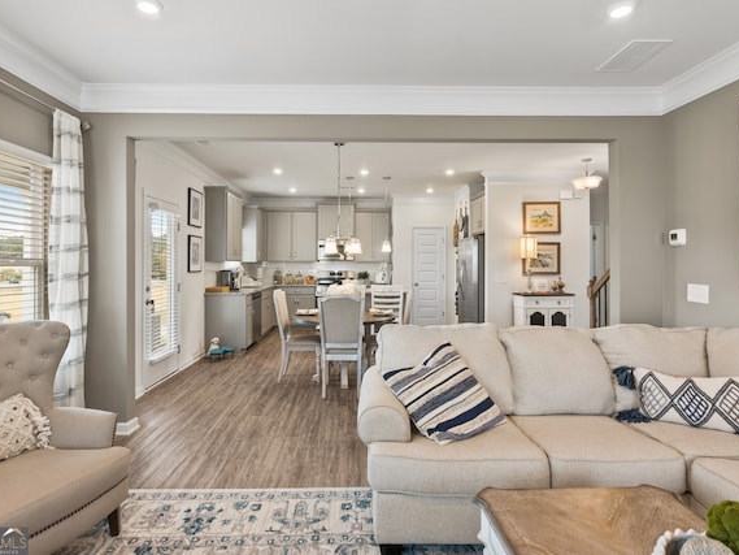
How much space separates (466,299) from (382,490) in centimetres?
512

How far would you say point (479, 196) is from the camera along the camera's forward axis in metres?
6.53

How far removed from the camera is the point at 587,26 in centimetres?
249

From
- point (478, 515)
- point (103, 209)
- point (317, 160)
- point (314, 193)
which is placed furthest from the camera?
point (314, 193)

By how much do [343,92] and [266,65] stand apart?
0.64m

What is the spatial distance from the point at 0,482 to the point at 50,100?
2588 millimetres

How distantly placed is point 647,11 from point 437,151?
2805 mm

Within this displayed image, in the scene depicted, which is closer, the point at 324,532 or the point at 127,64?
the point at 324,532

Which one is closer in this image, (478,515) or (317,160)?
(478,515)

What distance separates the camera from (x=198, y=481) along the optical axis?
2517mm

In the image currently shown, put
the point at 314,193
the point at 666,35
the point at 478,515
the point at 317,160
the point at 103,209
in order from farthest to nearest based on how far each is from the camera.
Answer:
the point at 314,193 → the point at 317,160 → the point at 103,209 → the point at 666,35 → the point at 478,515

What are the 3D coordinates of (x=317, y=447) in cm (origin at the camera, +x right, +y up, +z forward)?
(-38, -124, 300)

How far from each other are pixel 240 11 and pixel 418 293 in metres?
6.38

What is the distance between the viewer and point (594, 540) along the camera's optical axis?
124 centimetres

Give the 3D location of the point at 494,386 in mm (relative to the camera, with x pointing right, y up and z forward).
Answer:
(716, -628, 2393)

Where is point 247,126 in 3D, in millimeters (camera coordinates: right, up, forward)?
(-989, 1217, 3314)

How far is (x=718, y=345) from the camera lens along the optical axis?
245cm

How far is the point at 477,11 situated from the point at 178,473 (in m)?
3.30

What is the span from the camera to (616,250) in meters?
3.47

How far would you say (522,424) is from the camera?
222cm

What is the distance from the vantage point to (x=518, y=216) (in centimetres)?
619

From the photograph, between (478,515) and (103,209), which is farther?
(103,209)

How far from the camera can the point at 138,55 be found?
2.76m
